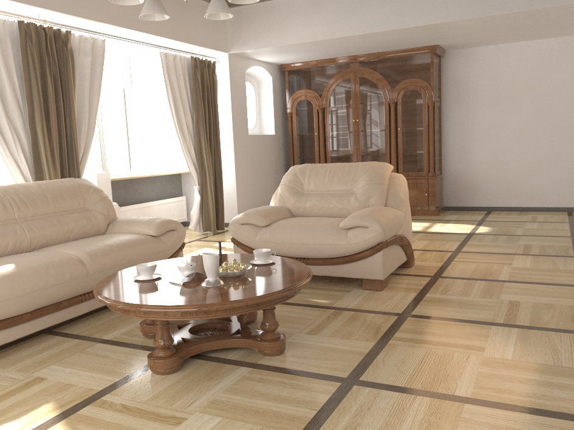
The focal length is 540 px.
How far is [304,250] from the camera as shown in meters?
4.06

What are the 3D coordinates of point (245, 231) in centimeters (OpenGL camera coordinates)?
(-33, -13, -428)

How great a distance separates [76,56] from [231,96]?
96.9 inches

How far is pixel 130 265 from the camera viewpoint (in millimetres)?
3676

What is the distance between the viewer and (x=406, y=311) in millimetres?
3396

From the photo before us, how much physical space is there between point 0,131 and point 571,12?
5.64 m

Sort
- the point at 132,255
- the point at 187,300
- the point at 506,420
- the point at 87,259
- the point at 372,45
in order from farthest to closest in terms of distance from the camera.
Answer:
1. the point at 372,45
2. the point at 132,255
3. the point at 87,259
4. the point at 187,300
5. the point at 506,420

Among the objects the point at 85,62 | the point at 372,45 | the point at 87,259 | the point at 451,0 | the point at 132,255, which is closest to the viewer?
the point at 87,259

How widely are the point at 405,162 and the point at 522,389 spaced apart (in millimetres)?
5598

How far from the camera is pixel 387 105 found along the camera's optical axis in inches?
301

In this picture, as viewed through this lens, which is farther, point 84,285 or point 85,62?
point 85,62

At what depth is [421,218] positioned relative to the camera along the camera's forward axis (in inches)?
291

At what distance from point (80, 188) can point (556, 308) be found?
3455 mm

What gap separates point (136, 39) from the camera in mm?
5878

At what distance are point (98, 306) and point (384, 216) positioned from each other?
6.83 ft

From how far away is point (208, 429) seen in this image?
2066 mm

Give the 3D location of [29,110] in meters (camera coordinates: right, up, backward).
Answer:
(-2.15, 0.87, -4.47)

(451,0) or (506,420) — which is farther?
(451,0)

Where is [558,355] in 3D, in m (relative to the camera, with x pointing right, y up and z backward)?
(1.31, -0.68, -2.62)

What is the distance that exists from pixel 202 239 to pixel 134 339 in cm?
342

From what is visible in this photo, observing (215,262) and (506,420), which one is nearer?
(506,420)

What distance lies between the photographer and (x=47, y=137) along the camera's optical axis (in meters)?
4.62

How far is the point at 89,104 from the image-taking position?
518cm
